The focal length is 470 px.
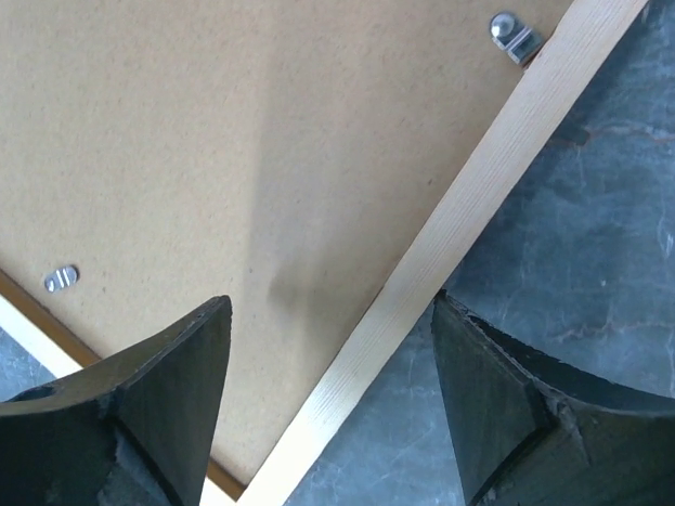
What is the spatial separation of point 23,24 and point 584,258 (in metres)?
0.226

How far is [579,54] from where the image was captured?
0.126 m

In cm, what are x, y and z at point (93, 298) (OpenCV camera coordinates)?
(-10.4, 1.9, 19.9)

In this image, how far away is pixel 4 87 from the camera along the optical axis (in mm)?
196

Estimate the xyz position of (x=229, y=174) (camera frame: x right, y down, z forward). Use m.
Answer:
(-0.039, -0.028, 0.168)

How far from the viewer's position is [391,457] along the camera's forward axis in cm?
17.7

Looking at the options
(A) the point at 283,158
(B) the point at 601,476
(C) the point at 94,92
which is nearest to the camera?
(B) the point at 601,476

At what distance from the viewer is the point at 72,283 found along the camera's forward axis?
0.661 ft

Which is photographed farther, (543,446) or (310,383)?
(310,383)

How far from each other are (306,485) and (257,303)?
0.267 feet

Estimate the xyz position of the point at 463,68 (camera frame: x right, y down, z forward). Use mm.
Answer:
(37, -55, 138)

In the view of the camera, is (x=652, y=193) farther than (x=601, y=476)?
Yes

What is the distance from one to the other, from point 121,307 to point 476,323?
148 millimetres

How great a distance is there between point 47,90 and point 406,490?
0.213m

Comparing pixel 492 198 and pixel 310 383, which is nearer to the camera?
pixel 492 198

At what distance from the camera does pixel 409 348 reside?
16.7 centimetres

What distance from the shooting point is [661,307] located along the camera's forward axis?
137 millimetres

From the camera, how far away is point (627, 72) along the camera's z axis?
12.9cm

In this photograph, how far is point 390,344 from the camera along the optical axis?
0.518 ft

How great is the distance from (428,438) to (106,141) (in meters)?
0.167

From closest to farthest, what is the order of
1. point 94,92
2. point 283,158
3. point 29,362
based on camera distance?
point 283,158
point 94,92
point 29,362

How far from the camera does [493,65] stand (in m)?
0.136

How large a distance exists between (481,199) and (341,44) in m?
0.065
